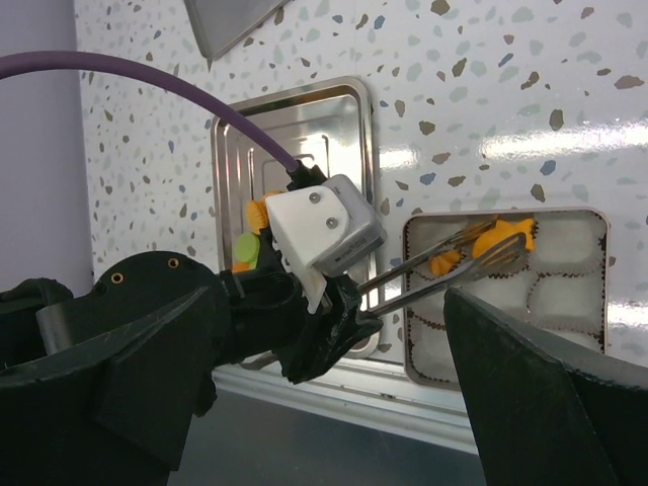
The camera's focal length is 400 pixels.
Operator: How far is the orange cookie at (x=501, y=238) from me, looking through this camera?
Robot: 15.1 inches
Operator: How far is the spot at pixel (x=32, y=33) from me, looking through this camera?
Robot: 29.4 inches
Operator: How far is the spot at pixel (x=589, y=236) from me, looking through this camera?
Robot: 13.7 inches
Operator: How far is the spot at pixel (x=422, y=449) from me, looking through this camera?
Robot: 18.6 inches
